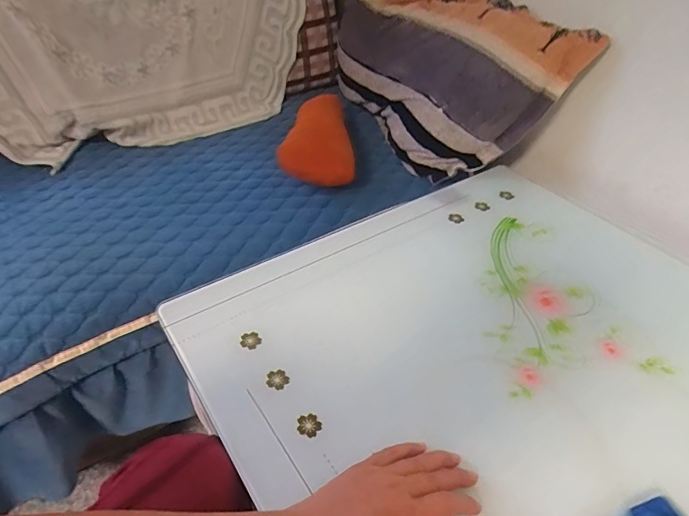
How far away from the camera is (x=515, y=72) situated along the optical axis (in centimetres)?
76.8

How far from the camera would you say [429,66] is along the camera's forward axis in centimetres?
85.5

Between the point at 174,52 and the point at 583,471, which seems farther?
the point at 174,52

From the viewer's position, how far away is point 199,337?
0.590 metres

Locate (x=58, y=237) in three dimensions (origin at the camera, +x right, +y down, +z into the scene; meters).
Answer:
(-0.474, -0.034, 0.775)

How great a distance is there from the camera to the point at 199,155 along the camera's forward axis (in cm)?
97.2

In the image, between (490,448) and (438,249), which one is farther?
(438,249)

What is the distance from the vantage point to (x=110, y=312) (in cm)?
66.0

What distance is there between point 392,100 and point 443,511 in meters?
0.762

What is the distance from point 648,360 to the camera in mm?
568

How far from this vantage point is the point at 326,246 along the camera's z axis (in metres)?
0.727

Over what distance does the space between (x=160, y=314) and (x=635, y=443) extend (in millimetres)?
580

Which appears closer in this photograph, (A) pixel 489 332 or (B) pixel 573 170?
(A) pixel 489 332

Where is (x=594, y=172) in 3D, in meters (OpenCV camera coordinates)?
(0.447, -0.153, 0.834)

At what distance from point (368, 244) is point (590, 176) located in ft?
1.436

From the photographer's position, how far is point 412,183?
907 mm

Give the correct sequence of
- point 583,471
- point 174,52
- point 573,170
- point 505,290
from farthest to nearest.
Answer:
point 174,52
point 573,170
point 505,290
point 583,471

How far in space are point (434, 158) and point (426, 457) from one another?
579mm

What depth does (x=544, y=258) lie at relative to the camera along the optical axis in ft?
2.323

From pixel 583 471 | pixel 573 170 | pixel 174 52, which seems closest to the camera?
pixel 583 471

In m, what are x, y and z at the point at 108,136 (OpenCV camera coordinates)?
(-0.497, -0.256, 0.986)

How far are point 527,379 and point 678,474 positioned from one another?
16.2 centimetres

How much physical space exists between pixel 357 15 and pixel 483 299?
0.752 metres
